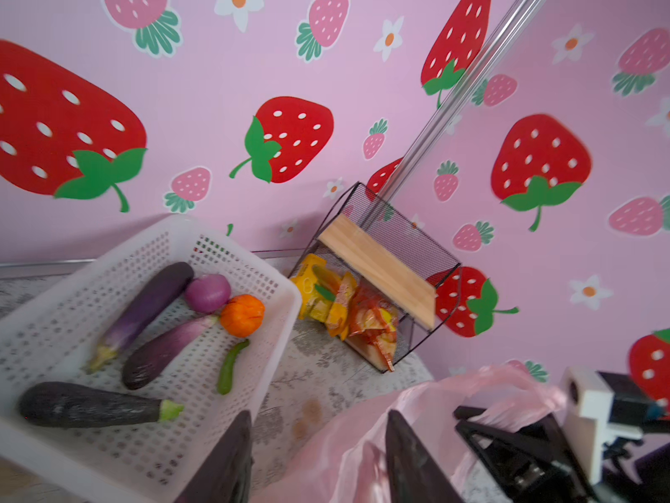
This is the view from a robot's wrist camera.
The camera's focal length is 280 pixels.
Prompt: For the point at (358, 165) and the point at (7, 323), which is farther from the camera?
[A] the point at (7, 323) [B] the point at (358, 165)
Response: [B] the point at (358, 165)

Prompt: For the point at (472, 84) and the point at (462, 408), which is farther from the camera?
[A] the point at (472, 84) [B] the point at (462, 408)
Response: [A] the point at (472, 84)

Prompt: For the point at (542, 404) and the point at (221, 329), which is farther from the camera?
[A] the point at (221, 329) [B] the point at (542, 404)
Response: [A] the point at (221, 329)

